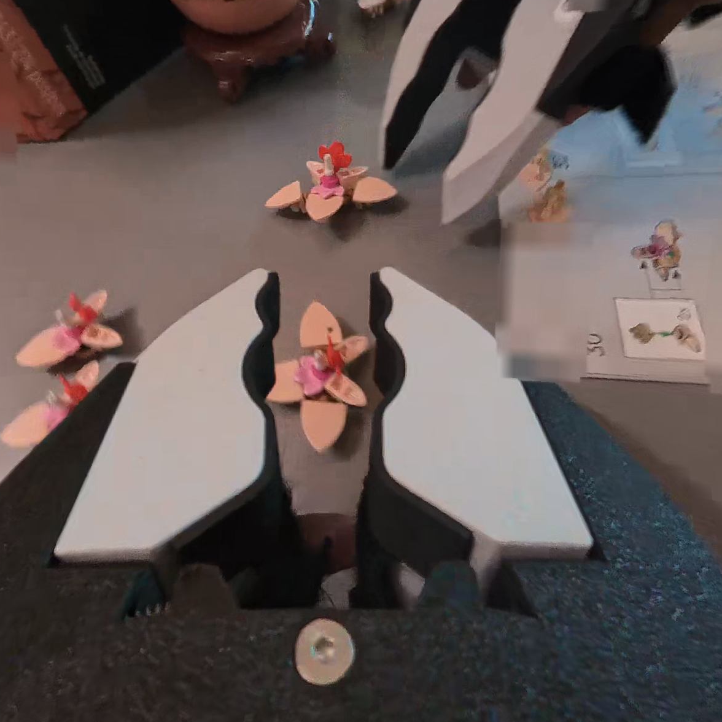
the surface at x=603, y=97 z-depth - 6.7 inches
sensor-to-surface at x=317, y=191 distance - 8.6 inches
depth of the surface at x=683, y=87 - 9.6 inches
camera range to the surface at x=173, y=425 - 3.2 inches
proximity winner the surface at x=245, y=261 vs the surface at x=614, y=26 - the surface at x=614, y=26
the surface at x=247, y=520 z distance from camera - 2.8 inches
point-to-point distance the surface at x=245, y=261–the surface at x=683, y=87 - 9.1 inches
